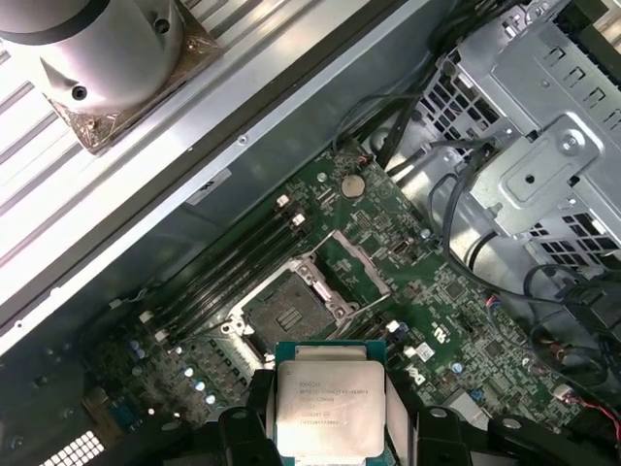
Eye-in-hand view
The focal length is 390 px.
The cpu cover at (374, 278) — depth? 0.32 m.
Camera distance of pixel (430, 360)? 0.32 m.
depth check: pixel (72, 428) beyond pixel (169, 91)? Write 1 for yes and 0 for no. 0
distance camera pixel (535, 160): 0.25 m.
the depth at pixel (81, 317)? 0.26 m.
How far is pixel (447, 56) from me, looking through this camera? 0.26 m.
